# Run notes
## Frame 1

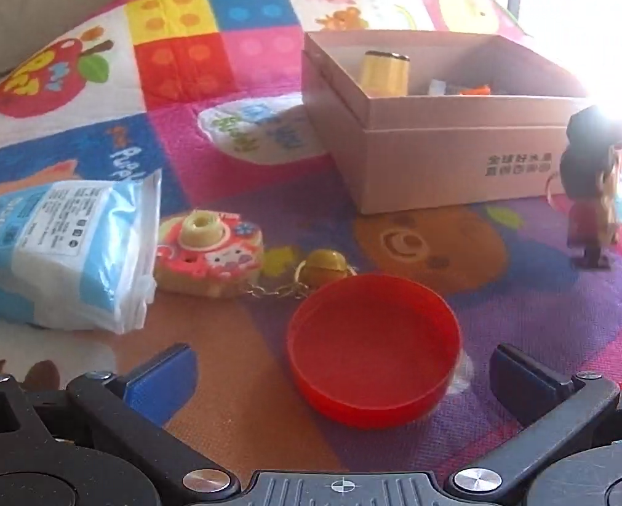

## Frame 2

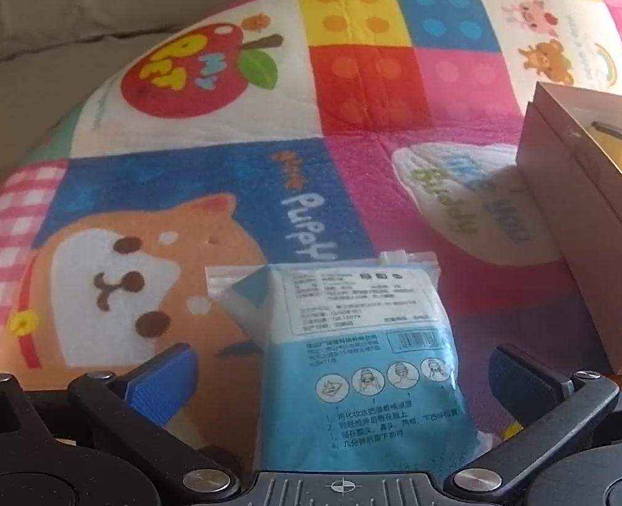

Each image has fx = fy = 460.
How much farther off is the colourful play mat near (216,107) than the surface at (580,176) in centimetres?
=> 13.0 centimetres
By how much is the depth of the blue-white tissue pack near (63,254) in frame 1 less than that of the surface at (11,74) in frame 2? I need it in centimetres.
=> 66.9 centimetres
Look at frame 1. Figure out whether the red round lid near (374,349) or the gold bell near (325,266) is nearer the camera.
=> The red round lid
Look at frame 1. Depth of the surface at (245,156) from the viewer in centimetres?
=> 32.3 centimetres
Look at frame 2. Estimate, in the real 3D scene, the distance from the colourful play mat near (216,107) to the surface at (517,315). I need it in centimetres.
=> 26.5 centimetres
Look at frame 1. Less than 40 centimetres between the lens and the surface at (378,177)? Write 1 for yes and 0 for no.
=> 1
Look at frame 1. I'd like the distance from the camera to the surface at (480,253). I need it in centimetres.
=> 23.0 centimetres
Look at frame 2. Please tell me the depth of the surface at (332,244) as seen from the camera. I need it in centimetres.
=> 24.9 centimetres
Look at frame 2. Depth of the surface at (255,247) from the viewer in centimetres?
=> 24.7 centimetres
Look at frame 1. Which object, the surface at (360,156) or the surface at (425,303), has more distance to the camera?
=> The surface at (360,156)
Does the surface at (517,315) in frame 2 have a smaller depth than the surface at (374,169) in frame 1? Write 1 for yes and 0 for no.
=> 1
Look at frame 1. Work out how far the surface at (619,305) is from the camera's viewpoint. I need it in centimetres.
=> 19.2 centimetres
